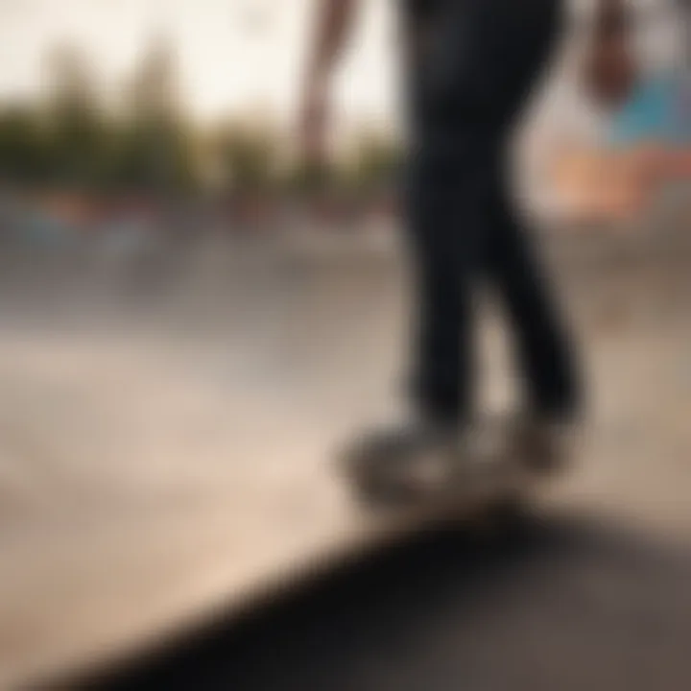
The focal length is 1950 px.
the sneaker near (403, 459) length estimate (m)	0.3
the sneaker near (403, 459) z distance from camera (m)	4.7
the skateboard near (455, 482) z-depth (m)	4.8
